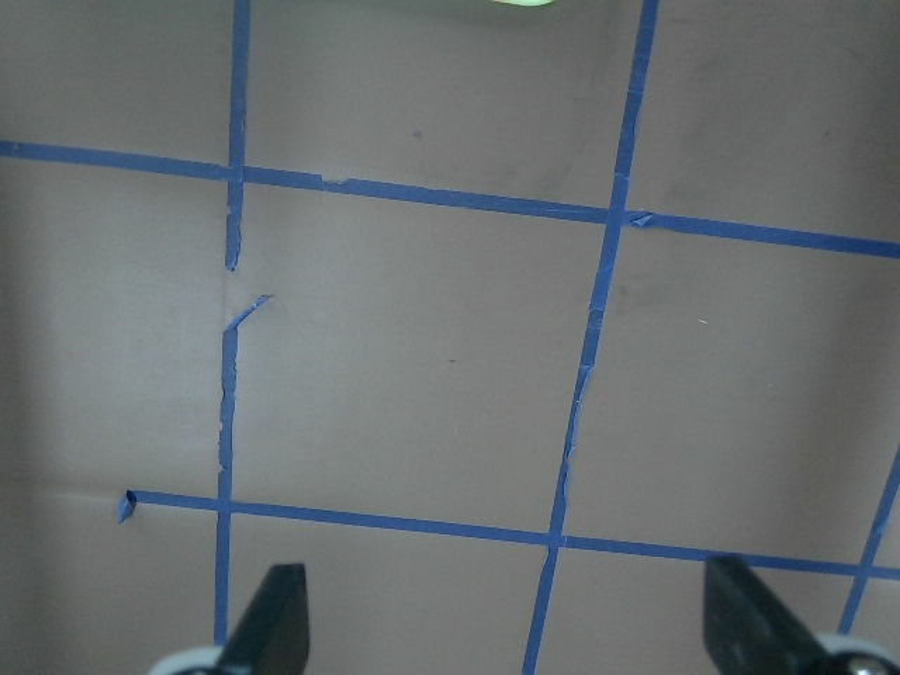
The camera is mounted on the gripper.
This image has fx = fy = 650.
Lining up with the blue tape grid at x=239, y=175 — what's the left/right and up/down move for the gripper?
The move is 0.148m left and 0.135m up.

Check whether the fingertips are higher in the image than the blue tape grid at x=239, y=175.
No.

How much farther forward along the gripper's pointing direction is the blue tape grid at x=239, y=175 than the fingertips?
0.264m forward.

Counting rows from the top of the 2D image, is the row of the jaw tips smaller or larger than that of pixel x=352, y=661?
The row number is smaller for the jaw tips.

